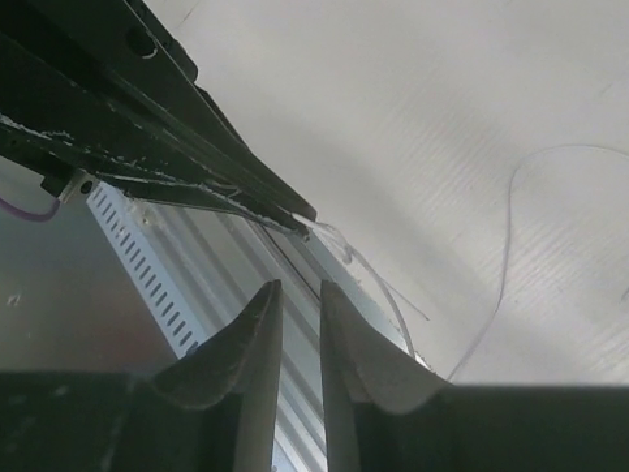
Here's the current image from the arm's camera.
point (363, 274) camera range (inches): 14.5
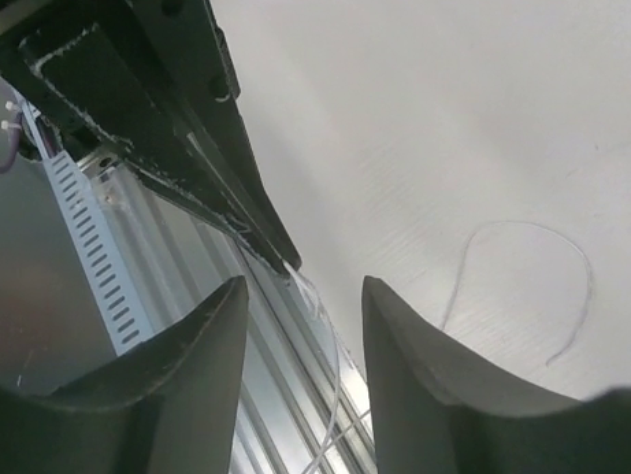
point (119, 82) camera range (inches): 6.2
